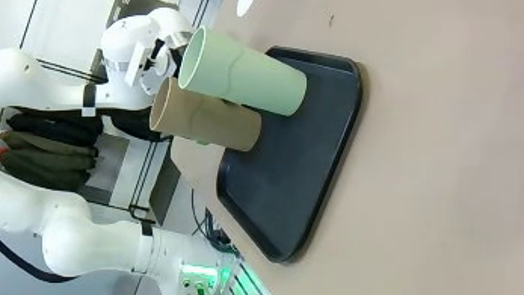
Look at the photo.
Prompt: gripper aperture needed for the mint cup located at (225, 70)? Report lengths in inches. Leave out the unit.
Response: 2.9

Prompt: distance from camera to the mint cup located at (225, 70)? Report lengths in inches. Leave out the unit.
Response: 26.4

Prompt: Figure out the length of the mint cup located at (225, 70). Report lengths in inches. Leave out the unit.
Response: 6.7

